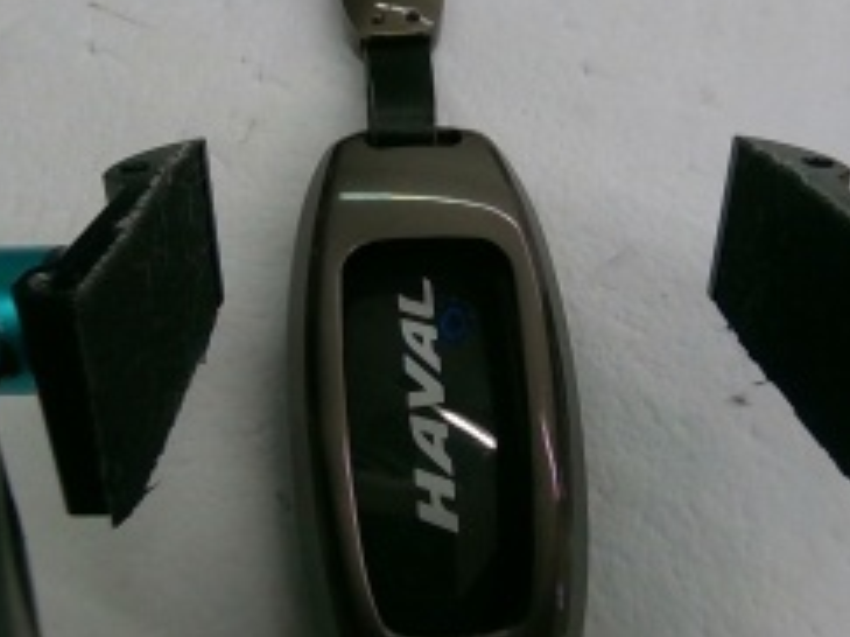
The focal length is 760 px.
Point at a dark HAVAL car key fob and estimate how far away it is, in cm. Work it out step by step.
Position in the image: (435, 386)
Endpoints: (295, 286), (550, 266)
Size in pixels = sqrt((550 - 295)^2 + (286 - 266)^2) = 256 px
Physical size ≈ 3.8 cm
Distance from the camera = focal length * physical size / size in pixels = 760 * 3.8 / 256 = 11.3 cm
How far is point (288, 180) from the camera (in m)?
0.137
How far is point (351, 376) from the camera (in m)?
0.106
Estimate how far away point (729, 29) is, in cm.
15.9
